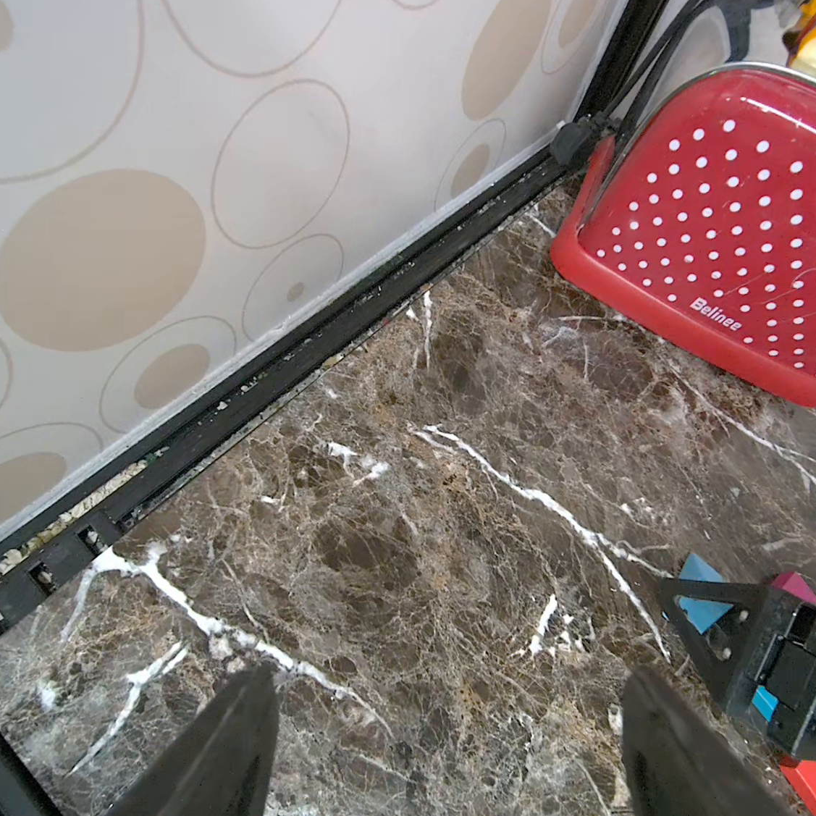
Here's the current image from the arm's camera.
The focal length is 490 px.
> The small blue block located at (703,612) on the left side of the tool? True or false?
false
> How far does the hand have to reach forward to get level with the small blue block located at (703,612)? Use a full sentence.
The along-axis distance from the fingertips to the small blue block located at (703,612) works out to 16.5 cm.
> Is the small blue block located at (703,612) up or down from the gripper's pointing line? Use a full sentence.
For pointing at the small blue block located at (703,612), the required vertical shift in gripper coordinates is down.
